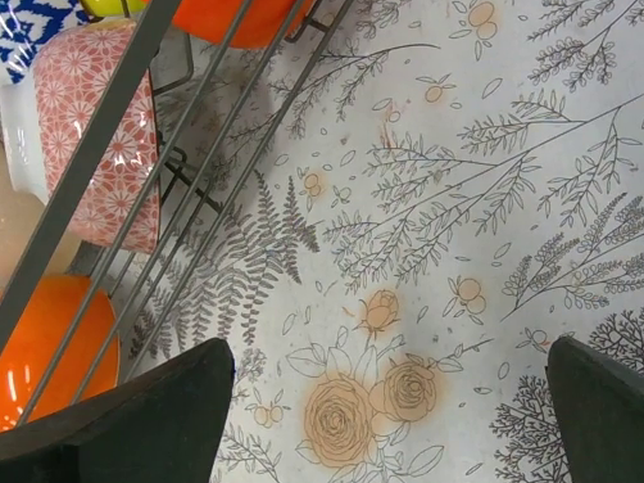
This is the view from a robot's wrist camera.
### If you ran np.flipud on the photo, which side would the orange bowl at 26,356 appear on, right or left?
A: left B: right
A

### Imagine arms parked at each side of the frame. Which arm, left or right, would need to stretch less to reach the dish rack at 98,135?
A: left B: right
A

